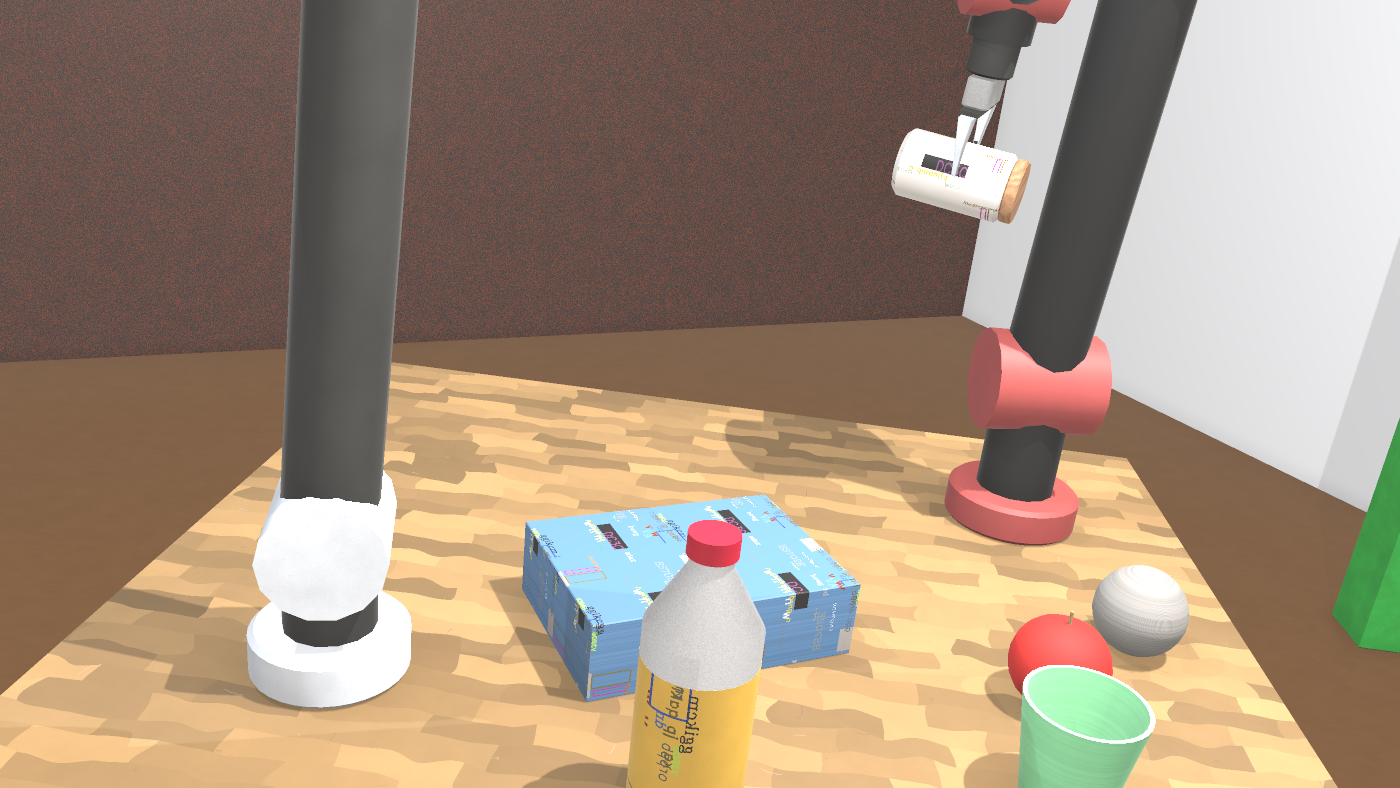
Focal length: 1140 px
depth at the surface at (754, 660): 62.4 cm
farthest of the ball at (1140, 611) and the jar at (975, 180): the jar
greater camera distance (the box at (639, 555), the bottle at (698, 671)): the box
distance camera to the surface at (1025, 354): 103.4 cm
